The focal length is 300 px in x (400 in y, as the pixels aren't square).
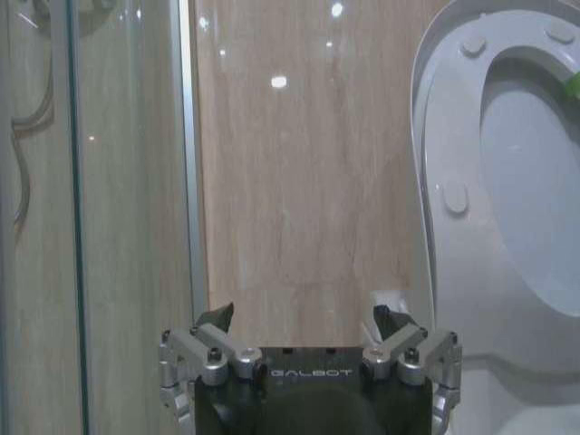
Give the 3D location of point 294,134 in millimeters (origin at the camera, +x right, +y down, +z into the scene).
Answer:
(9, -157, 708)

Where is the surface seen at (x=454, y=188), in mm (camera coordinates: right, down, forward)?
(214, -33, 378)

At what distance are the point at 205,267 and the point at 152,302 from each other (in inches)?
6.31

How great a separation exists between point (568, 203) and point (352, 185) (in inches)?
15.02

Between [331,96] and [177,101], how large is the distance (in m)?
0.359

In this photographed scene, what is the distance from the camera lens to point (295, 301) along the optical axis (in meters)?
0.672

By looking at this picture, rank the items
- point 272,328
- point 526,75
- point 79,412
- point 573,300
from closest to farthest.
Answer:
1. point 79,412
2. point 573,300
3. point 526,75
4. point 272,328

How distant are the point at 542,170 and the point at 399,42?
1.367ft

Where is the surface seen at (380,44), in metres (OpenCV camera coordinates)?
(0.228, -0.335, 0.736)

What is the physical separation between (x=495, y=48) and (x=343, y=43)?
1.175 ft

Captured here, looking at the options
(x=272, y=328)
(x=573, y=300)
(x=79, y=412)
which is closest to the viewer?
(x=79, y=412)

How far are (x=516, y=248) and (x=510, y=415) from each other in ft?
0.592

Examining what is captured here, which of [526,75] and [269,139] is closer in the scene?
[526,75]

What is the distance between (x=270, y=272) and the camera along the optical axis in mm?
677

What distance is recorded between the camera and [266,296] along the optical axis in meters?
0.672

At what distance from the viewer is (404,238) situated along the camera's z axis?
70.3 centimetres

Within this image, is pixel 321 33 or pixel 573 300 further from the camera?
pixel 321 33

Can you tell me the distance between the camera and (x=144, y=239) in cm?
50.4

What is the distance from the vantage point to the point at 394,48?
2.418 ft

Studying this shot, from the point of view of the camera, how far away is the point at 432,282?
361 mm

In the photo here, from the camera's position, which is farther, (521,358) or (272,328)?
(272,328)

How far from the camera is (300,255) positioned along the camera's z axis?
2.238 ft

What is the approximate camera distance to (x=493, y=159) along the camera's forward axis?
0.464m
